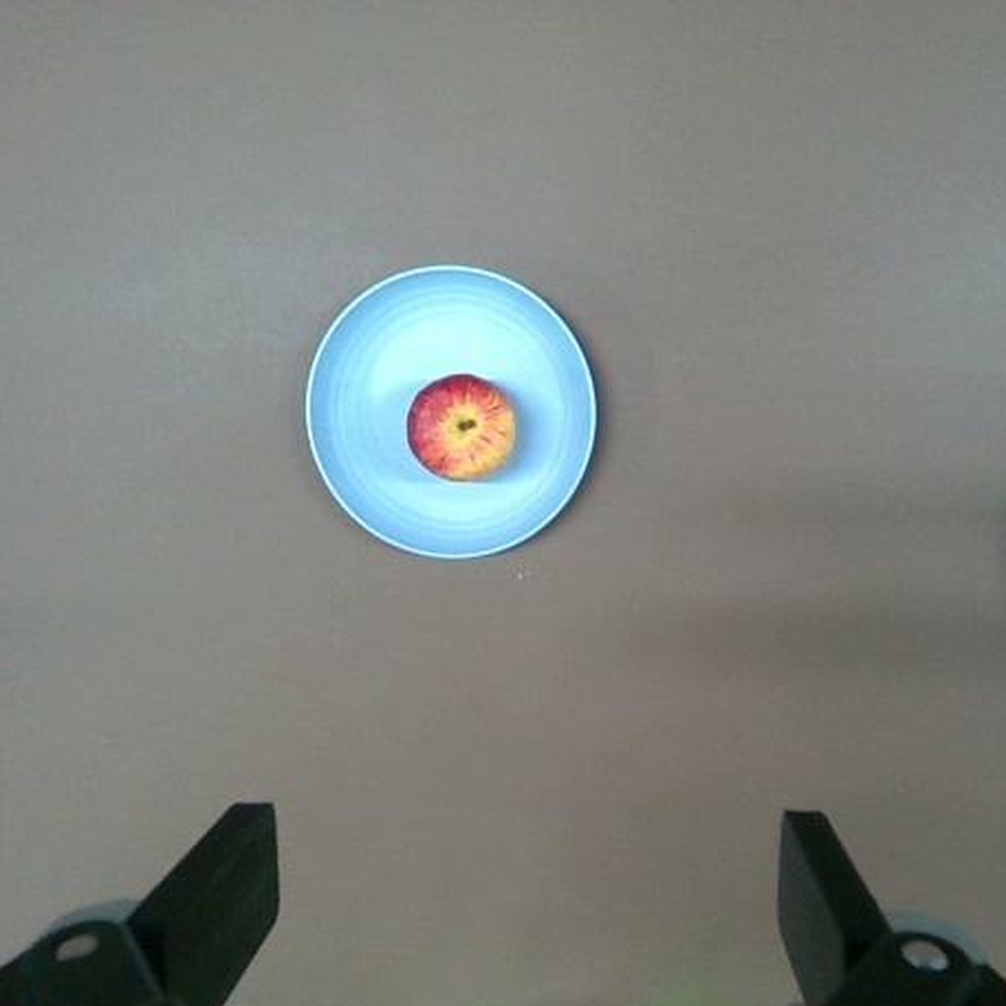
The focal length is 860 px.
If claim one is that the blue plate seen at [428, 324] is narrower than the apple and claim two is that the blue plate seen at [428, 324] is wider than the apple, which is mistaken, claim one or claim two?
claim one
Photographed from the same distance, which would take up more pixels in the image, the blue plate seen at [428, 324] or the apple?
the blue plate
